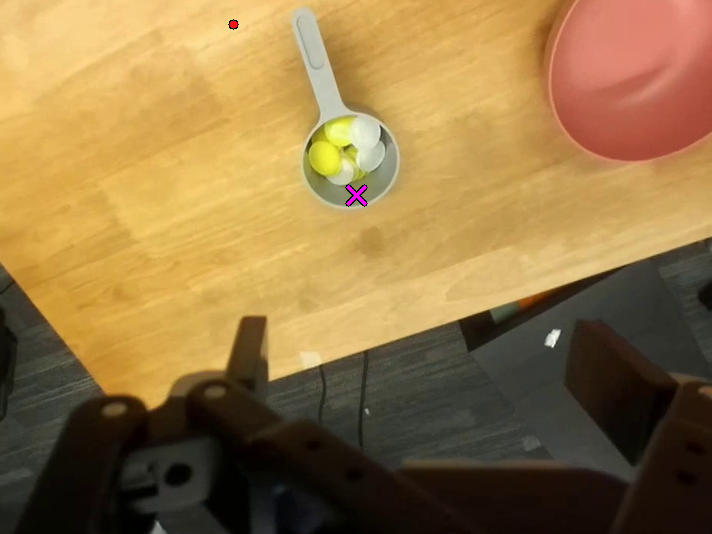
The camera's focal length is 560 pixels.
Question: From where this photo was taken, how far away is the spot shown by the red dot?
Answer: The spot shown by the red dot lies at roughly 48.1 cm from the camera.

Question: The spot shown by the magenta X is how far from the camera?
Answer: The depth at the spot shown by the magenta X is 52.3 cm.

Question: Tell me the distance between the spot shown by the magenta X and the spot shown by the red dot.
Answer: The spot shown by the red dot lies at a distance from the spot shown by the magenta X of about 18.3 cm.

